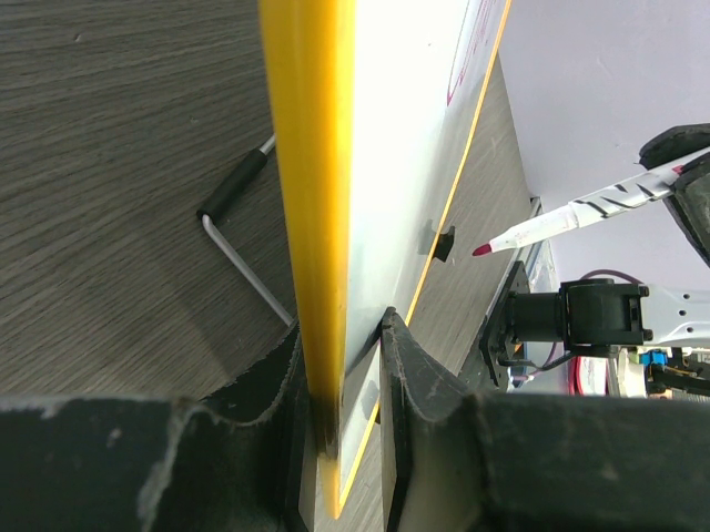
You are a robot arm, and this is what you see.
Q: How far would I have to move to get from point (144, 278) to point (176, 17) in a straight line (inches)? Just the number.
A: 4.9
Q: what depth is point (176, 17) at
In inches, please. Just the number.
A: 8.0
Q: What's the distance from my viewpoint to point (144, 278) (inches)? Just the number.
A: 7.2
Q: Camera-to-point (484, 178) range (inches)? Just the number.
A: 21.2
